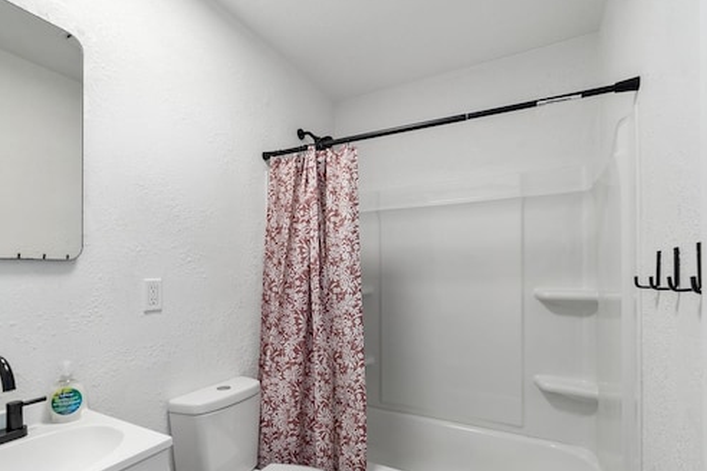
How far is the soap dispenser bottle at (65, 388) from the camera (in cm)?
108.5
